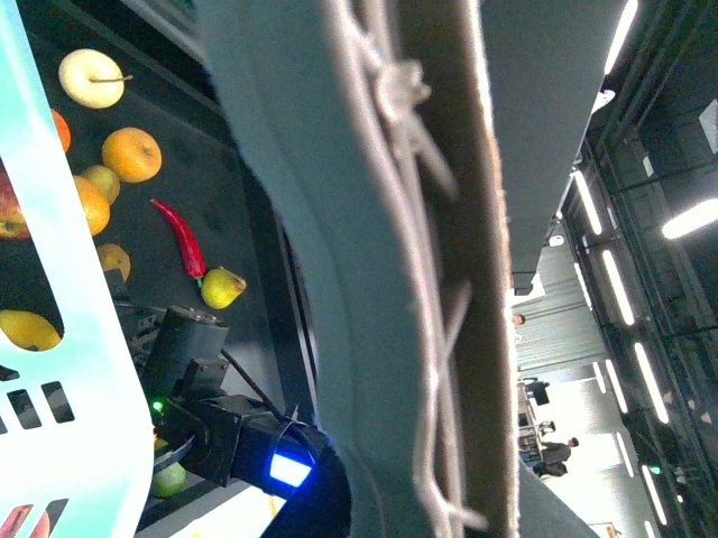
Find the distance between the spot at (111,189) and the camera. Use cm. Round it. 61 cm.
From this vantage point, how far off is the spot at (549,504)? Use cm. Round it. 6 cm.
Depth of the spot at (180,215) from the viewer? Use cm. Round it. 77 cm.
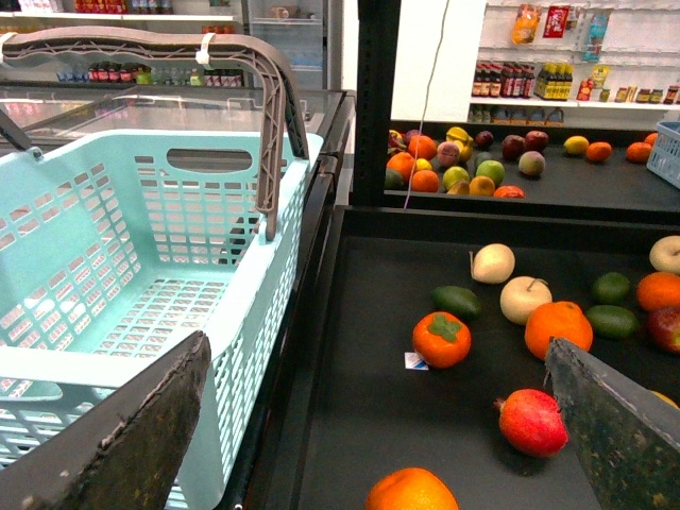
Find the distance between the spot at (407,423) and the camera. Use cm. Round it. 56 cm.
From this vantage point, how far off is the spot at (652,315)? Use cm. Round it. 71 cm.
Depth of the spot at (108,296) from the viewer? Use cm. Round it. 49 cm.
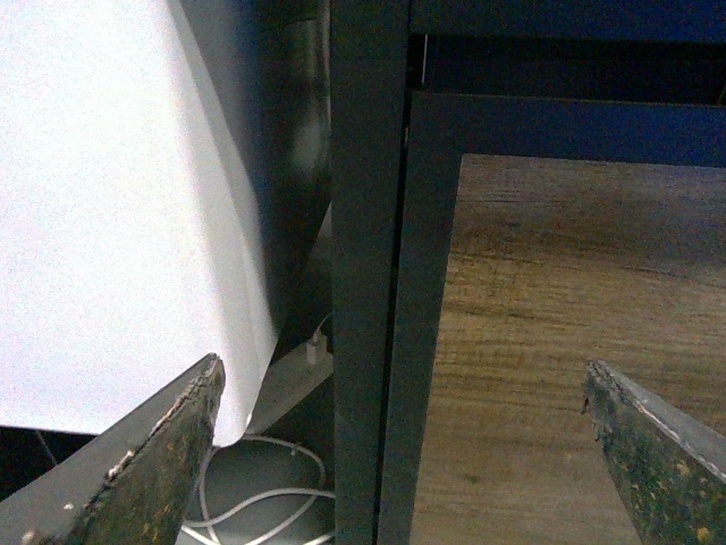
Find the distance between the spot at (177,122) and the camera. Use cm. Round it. 19 cm.
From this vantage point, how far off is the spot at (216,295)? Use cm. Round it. 24 cm.
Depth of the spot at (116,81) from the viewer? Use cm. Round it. 18 cm.
